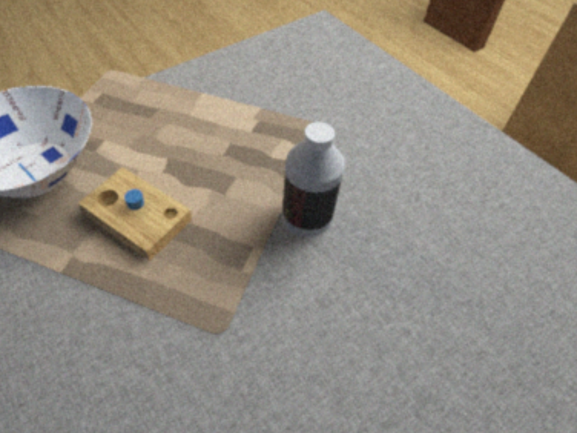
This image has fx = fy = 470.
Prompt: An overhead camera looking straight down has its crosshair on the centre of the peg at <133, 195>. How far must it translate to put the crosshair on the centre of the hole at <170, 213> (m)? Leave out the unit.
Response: 0.047

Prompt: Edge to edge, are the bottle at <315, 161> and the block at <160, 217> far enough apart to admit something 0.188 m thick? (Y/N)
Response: N

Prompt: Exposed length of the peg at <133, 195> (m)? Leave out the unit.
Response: 0.015

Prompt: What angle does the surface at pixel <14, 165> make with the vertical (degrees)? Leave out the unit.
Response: 90

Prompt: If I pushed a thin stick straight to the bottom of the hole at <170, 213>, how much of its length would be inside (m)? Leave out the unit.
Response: 0.009

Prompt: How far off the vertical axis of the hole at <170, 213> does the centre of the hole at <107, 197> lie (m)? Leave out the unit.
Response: 0.085

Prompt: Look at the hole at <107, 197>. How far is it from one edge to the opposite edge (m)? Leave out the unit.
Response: 0.027

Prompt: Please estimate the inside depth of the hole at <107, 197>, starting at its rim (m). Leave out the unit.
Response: 0.016

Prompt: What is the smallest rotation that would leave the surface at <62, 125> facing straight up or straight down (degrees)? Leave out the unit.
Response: 54

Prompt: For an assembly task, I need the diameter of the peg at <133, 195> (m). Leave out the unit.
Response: 0.022

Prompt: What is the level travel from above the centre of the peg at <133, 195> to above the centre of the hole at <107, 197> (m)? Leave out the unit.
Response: 0.038

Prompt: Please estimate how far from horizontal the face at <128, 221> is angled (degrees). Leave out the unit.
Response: 0

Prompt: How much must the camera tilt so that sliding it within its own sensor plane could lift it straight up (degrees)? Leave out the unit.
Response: 53

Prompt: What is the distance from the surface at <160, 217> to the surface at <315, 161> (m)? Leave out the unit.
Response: 0.201

